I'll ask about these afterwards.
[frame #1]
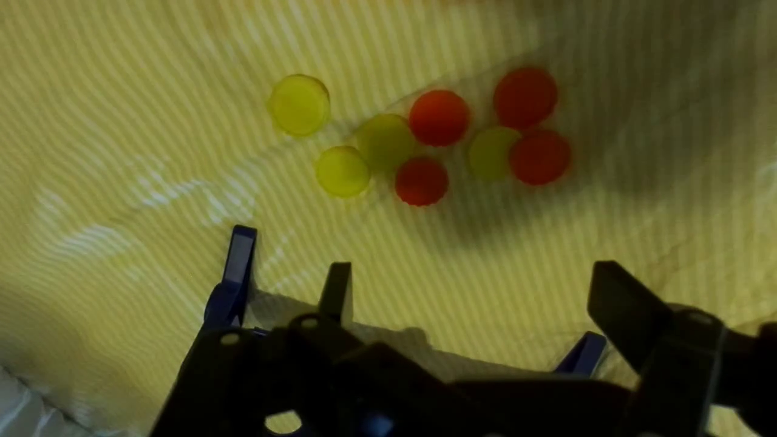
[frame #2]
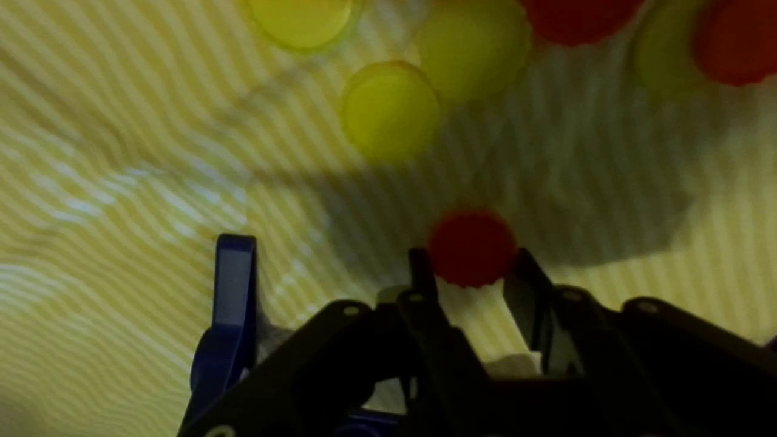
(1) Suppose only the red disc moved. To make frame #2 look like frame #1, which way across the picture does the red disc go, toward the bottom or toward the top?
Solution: Toward the top.
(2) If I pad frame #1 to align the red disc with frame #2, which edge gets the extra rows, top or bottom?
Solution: Top.
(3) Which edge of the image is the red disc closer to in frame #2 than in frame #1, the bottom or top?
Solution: Bottom.
